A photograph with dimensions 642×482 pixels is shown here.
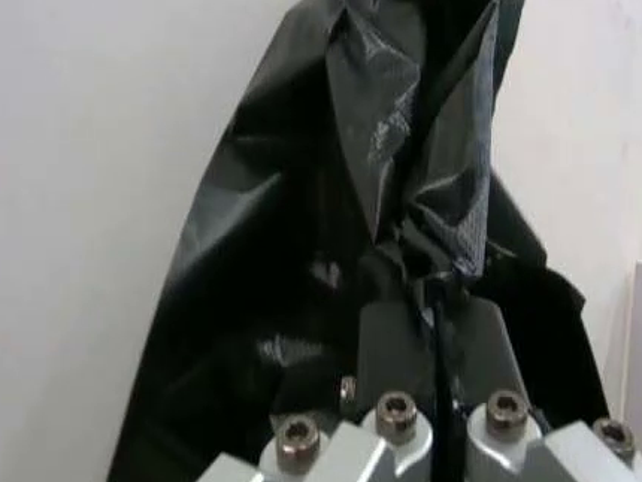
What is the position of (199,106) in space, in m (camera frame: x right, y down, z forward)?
(-0.068, -0.057, 0.294)

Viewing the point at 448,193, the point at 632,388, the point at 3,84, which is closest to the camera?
the point at 448,193

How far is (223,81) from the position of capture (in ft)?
0.99

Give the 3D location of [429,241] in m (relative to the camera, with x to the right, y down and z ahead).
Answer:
(0.030, 0.000, 0.129)

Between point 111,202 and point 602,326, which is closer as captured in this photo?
point 111,202

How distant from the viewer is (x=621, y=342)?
0.65 meters

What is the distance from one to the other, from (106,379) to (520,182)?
0.40 m

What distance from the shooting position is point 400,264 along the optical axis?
13.3cm

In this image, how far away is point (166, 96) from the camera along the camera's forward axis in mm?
283

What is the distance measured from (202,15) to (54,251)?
0.12 metres

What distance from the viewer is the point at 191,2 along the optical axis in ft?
0.95

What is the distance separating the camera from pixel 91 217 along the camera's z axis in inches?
10.41

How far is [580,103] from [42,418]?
559 mm

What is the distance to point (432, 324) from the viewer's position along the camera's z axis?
0.12 m

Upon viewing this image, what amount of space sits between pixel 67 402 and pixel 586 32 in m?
0.57

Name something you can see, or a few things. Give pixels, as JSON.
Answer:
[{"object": "garbage bag", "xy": [396, 196]}]

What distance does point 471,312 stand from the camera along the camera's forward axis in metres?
0.12

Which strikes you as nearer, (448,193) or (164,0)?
(448,193)
